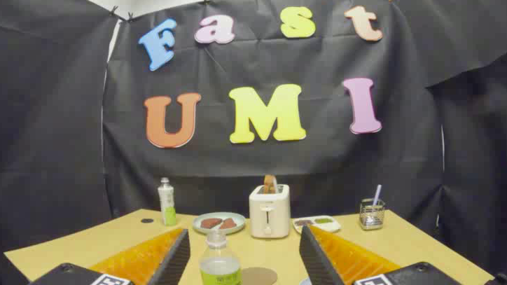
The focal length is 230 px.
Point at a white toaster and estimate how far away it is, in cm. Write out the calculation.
Position in the image: (269, 209)
Opposite edges: (249, 211), (290, 211)
Apparent size = 290 - 249 = 41 px
Actual size ≈ 12.7 cm
Depth = focal length × actual size / apparent size = 230 × 12.7 / 41 = 71.2 cm
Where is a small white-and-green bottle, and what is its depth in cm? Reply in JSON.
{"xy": [167, 202], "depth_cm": 75.9}
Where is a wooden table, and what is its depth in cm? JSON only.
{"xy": [411, 246], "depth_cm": 43.5}
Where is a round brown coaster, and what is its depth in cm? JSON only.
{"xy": [258, 276], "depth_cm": 41.2}
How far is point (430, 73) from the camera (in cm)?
82.6
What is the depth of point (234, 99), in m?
1.03
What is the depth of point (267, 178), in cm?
74.7
